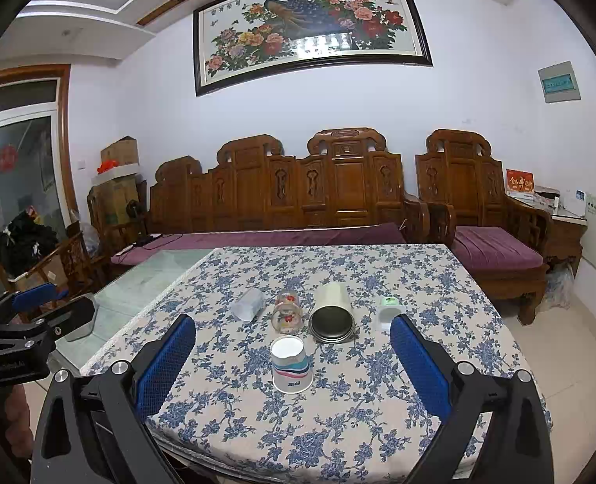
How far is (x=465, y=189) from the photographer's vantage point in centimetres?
132.8

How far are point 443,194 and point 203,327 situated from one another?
5.152 feet

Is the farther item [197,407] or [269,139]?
[269,139]

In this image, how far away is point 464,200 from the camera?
1341mm

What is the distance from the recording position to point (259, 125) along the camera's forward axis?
5.322 feet

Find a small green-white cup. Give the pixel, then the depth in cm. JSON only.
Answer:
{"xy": [388, 313], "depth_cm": 46.2}

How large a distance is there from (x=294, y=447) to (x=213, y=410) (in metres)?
0.15

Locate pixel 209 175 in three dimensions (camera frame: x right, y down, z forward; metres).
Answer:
(-0.707, -0.535, 1.791)

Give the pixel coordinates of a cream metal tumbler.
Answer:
(331, 313)

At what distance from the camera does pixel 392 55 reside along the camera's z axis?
4.000ft

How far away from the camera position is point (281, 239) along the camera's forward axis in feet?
4.76

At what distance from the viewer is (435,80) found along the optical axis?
1.21 m

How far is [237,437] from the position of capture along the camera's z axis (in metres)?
0.27

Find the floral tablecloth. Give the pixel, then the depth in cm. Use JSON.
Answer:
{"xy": [333, 408], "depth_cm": 31.1}

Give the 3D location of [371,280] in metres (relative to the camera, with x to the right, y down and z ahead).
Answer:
(0.216, 0.111, 0.679)

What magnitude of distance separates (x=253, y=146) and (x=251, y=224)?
585mm

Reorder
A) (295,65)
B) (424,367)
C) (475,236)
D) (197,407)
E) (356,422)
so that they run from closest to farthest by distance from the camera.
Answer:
(424,367) < (356,422) < (197,407) < (475,236) < (295,65)

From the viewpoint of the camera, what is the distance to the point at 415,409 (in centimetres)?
27.6

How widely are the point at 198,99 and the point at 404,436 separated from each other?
2.27 meters

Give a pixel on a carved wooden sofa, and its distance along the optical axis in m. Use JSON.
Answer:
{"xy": [294, 190], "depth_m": 1.639}

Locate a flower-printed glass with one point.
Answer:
(287, 312)

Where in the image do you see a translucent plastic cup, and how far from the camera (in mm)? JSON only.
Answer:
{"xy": [248, 304], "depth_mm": 549}

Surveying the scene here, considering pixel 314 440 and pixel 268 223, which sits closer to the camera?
pixel 314 440
